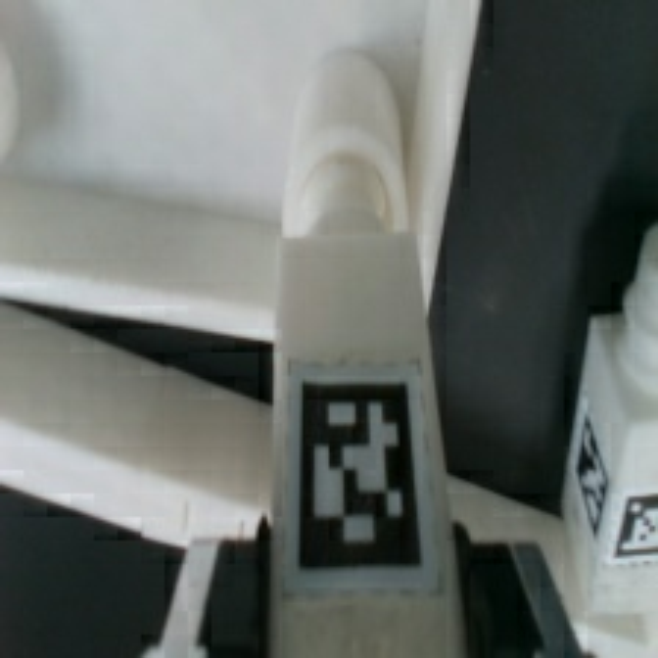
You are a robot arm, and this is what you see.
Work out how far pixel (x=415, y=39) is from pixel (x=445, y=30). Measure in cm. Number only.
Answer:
1.3
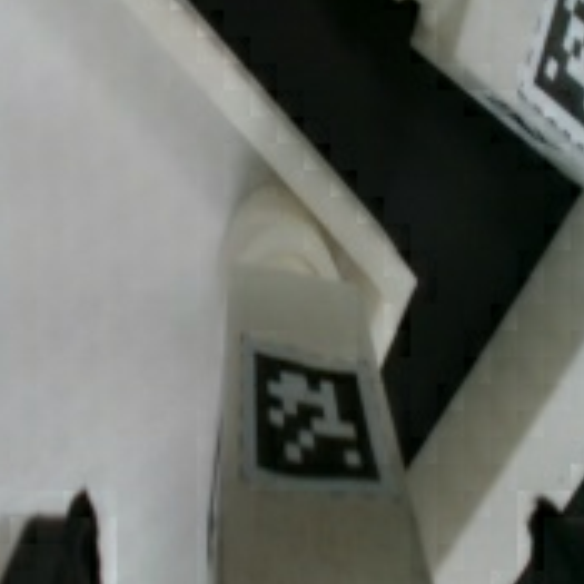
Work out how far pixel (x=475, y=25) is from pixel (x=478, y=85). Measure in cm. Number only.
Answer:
1.3
